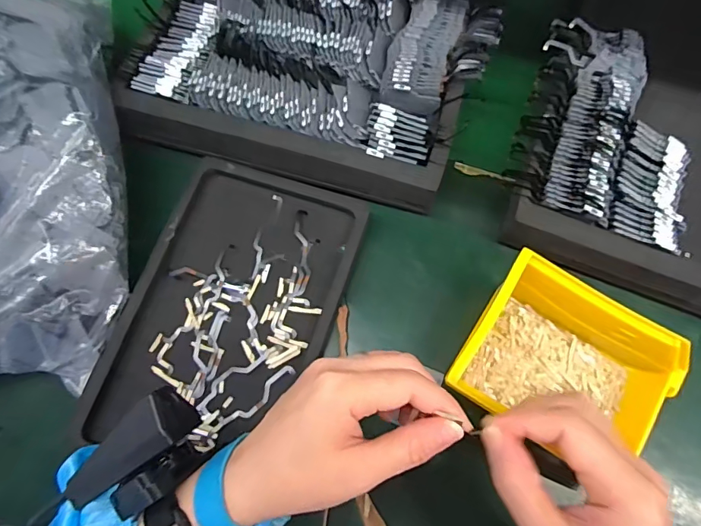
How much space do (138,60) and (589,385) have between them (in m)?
0.47

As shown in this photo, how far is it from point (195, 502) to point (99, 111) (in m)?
0.30

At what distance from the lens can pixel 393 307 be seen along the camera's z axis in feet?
1.25

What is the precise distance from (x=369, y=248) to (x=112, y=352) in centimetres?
22.3

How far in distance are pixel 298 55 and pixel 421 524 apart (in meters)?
0.40

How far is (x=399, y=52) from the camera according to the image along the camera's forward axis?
39.6 centimetres

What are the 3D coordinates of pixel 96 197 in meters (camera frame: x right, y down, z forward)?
(-0.196, -0.051, 0.353)

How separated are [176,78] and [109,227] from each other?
0.457 ft

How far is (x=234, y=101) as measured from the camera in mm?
383

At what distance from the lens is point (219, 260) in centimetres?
38.0

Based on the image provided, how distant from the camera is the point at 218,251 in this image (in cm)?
38.3

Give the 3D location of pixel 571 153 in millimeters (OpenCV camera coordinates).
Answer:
(172, -85, 354)

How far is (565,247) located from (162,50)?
1.262 ft

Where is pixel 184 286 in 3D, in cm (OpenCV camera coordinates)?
(-13.7, 2.0, 37.6)

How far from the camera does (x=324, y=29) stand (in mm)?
414

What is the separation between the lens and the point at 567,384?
13.58 inches

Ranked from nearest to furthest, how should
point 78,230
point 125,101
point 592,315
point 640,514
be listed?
point 640,514, point 592,315, point 78,230, point 125,101

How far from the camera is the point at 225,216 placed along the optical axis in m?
0.39

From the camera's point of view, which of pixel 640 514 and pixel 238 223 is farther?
pixel 238 223

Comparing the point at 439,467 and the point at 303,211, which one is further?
the point at 303,211

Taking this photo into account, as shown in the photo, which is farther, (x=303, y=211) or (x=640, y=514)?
(x=303, y=211)

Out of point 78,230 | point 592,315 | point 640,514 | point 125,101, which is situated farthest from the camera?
point 125,101

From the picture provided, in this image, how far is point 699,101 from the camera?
0.43 metres
